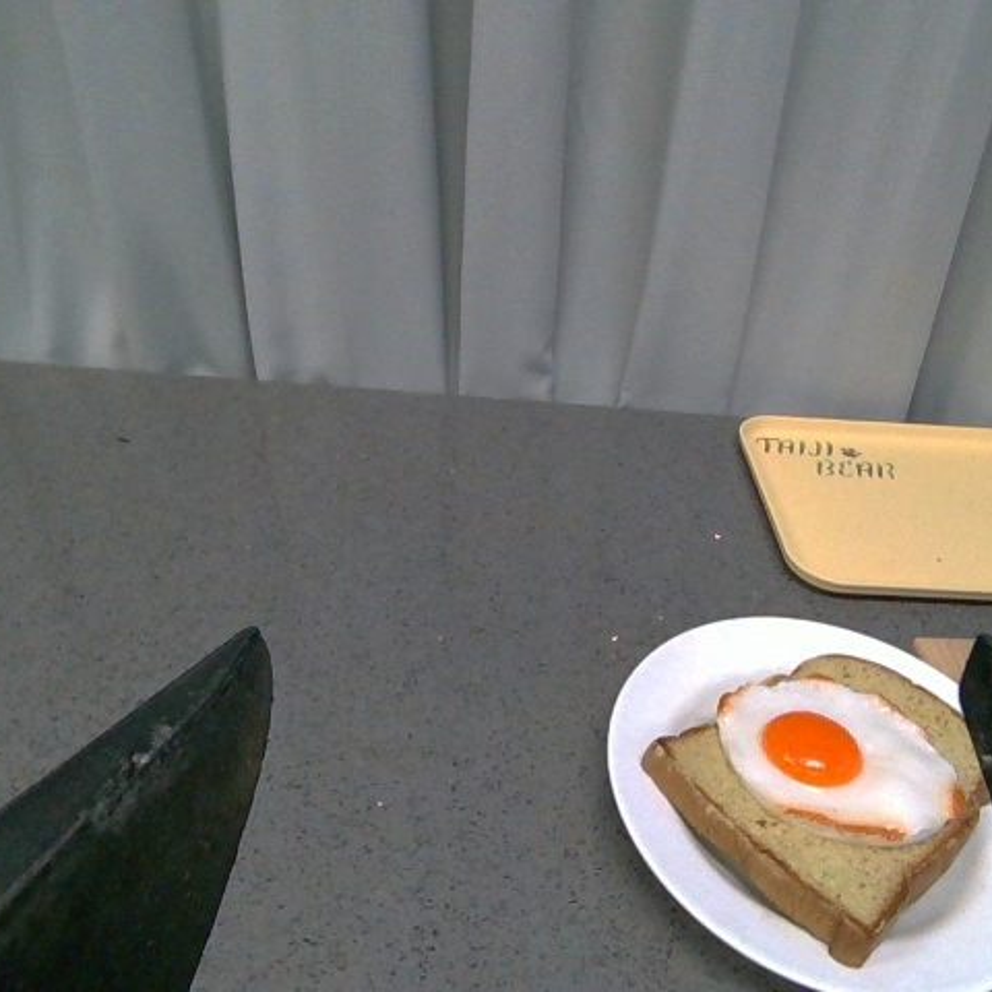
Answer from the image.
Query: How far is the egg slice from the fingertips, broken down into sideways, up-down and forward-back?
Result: right by 11.8 cm; down by 20.5 cm; forward by 17.8 cm
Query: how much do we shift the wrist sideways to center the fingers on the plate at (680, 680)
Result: right by 6.6 cm
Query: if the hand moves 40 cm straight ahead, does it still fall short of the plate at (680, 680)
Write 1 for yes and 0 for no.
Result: 0
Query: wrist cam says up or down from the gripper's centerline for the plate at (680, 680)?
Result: down
